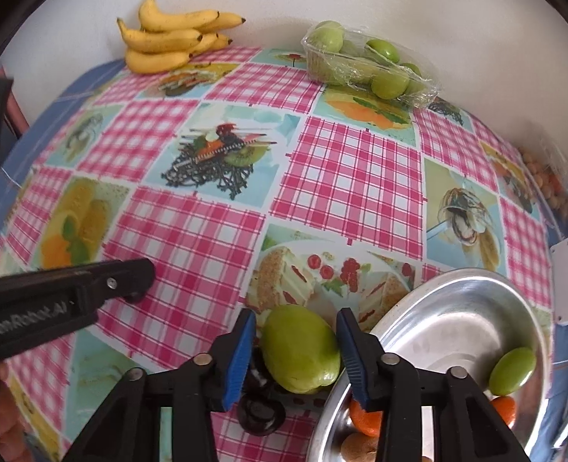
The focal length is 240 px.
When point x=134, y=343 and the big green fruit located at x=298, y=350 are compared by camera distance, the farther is point x=134, y=343.
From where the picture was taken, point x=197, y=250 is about 6 in away.
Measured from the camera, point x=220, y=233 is 6 in away.
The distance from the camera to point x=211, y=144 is 8 in.
